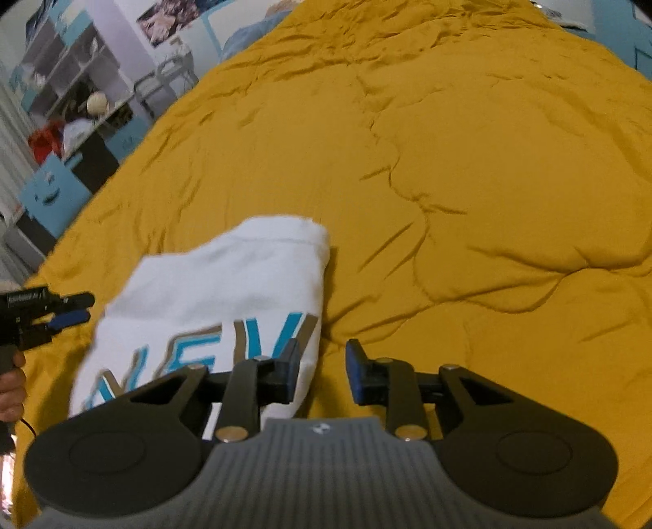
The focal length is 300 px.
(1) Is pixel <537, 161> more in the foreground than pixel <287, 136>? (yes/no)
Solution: yes
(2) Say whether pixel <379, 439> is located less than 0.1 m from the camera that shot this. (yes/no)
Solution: yes
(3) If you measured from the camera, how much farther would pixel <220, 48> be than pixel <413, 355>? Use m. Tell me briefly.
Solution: I'd say 1.199 m.
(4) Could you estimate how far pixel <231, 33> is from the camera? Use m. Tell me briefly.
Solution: About 1.268 m.
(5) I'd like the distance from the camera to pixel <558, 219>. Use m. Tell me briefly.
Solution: Close to 0.176 m.
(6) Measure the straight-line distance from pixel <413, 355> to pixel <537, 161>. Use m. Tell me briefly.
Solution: They're about 0.219 m apart.
